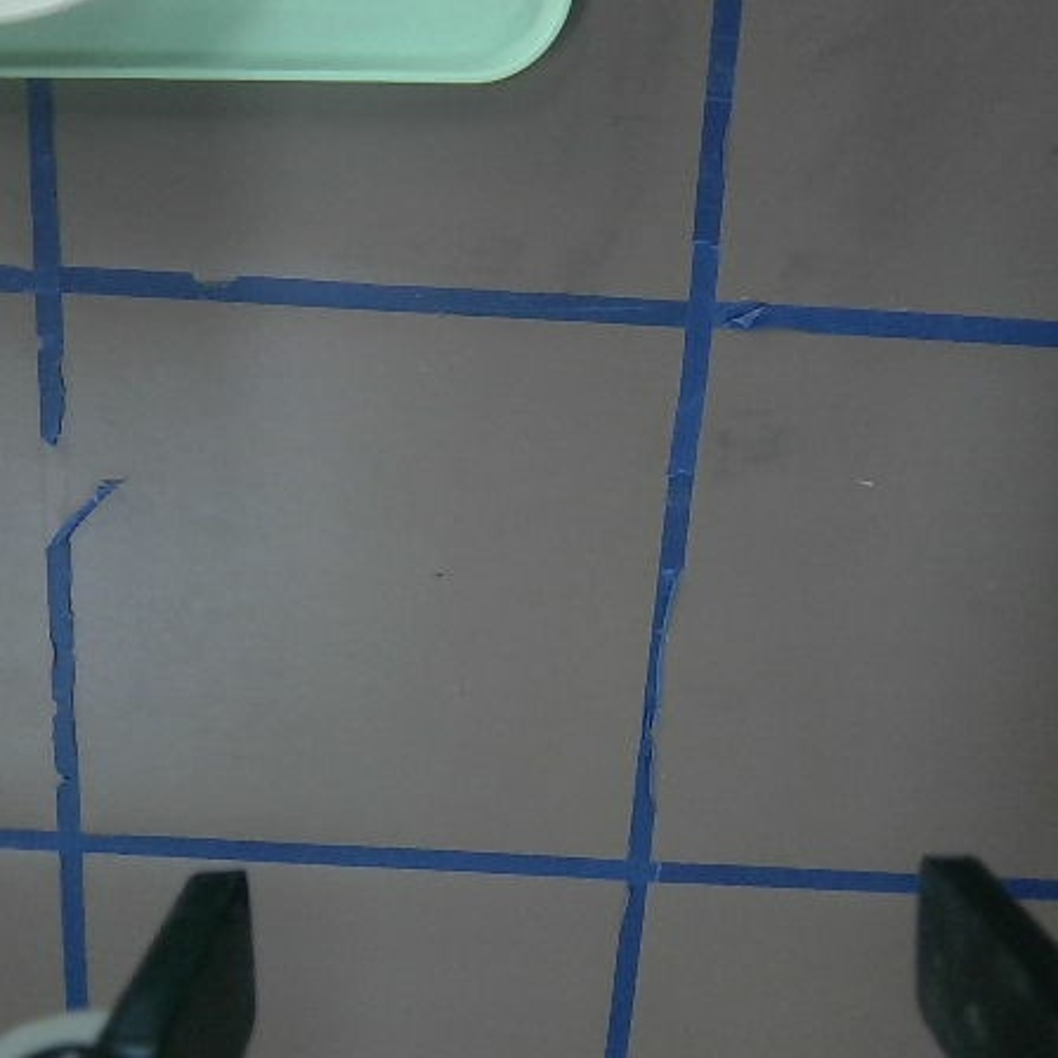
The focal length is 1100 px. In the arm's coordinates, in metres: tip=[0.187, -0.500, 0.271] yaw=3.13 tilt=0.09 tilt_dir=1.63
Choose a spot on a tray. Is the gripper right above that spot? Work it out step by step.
Tray: at (242, 1)
Spot straight below the gripper: (527, 509)
Error right in the image ≈ -0.096 m
Error up in the image ≈ 0.185 m
Image right, in the arm's axes = (cos(yaw), sin(yaw)) = (cos(3.13), sin(3.13)) = (-1.000, 0.012)
Image up, in the arm's axes = (-sin(yaw), cos(yaw)) = (-0.012, -1.000)
Move = error right × image right + error up × image up = -0.096 × (-1.000, 0.012) + 0.185 × (-0.012, -1.000) = (0.094, -0.186) m
New position = tip + move = (0.187, -0.500) + (0.094, -0.186) = (0.281, -0.686) m
Distance to move = √(0.094² + (-0.186)²) = 0.208 m
Lined up (within 0.02 m)? 0.208 ≥ 0.02, so no
